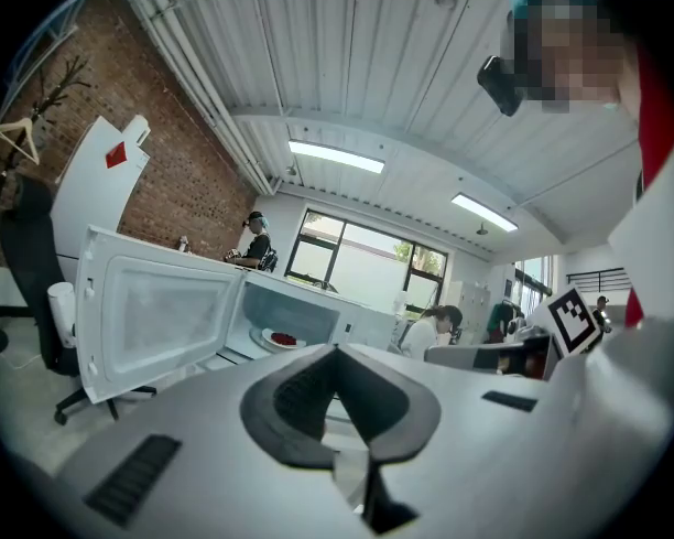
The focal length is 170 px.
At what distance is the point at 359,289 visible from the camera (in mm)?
3387

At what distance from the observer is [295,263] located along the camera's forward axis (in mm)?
3404

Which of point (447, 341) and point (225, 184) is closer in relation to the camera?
point (225, 184)

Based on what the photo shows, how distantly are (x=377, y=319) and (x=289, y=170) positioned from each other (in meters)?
2.490

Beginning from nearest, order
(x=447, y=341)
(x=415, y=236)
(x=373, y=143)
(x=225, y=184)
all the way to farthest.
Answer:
(x=373, y=143) → (x=225, y=184) → (x=447, y=341) → (x=415, y=236)

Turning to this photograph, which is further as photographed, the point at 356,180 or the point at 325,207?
the point at 325,207

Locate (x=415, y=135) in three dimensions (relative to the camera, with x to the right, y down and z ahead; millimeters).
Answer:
(872, -1464, 1411)

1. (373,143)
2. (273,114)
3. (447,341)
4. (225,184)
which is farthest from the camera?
(447,341)

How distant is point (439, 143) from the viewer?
140.3 centimetres

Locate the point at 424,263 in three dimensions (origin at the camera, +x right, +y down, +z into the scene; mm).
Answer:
(1914, -111, 3401)

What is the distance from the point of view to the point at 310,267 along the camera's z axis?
3410 millimetres

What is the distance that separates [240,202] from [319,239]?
5.723ft

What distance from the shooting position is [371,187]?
2678 millimetres

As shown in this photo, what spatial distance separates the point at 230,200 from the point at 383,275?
3262mm

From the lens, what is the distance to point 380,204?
10.161 ft

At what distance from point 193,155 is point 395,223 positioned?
3537 mm

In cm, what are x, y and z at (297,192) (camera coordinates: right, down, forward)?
(-81.1, -160.5, 320.0)

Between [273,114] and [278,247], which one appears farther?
[278,247]

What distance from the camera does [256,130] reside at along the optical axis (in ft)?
6.120

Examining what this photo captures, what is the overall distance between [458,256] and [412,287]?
1290mm

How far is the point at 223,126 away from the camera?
4.597 feet

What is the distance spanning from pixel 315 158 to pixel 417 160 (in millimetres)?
1525

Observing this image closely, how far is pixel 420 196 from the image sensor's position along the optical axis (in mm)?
2478
